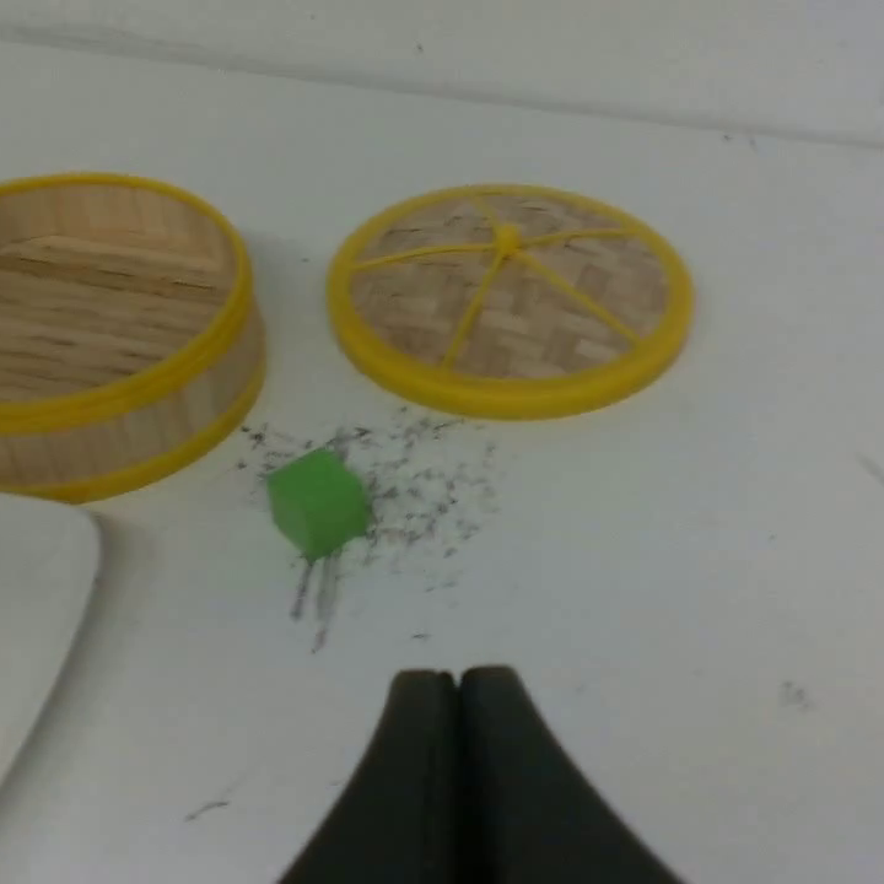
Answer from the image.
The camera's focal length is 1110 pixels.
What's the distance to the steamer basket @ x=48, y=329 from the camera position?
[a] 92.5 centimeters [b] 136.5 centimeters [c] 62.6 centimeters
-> [c]
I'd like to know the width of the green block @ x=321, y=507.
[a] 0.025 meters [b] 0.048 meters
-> [b]
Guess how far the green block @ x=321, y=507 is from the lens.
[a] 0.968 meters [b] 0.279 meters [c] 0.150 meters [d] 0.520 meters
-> [d]
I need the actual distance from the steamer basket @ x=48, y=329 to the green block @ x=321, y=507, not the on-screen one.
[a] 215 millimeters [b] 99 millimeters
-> [a]
